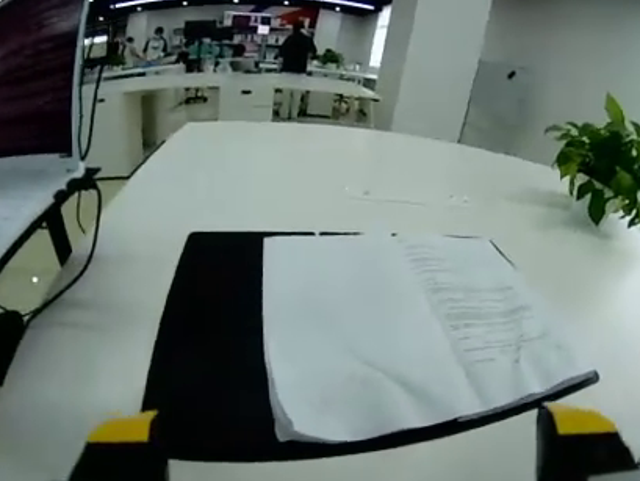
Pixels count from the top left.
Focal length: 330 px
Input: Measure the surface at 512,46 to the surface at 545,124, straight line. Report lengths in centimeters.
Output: 109.7 cm
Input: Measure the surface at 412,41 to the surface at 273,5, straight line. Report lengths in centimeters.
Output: 475.3 cm
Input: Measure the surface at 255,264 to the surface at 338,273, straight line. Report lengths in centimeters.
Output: 10.4 cm
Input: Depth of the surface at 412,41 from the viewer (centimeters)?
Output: 235.1 cm
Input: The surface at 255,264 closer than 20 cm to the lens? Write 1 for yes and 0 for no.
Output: 0
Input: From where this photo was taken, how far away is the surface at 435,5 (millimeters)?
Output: 2164 mm
